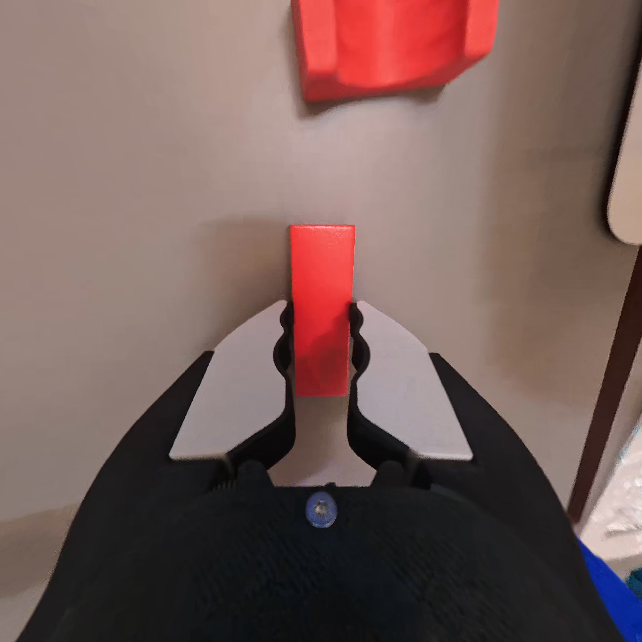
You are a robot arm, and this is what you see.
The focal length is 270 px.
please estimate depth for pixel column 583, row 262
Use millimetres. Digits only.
157

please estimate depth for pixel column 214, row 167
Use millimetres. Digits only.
118

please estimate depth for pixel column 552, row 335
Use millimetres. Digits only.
178

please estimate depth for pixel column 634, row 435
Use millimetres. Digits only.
229

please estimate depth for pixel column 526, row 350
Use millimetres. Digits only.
181

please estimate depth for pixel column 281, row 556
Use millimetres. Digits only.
44

